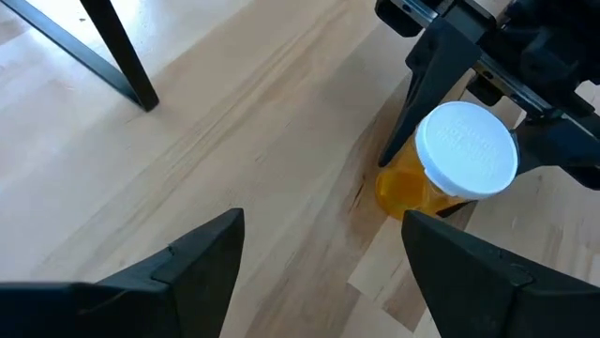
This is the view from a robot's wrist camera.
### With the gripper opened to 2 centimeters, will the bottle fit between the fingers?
No

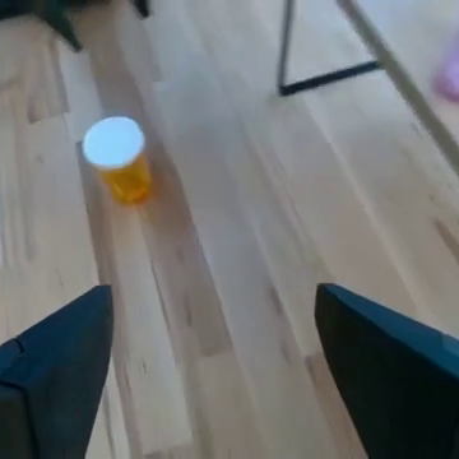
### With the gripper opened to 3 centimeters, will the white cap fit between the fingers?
No

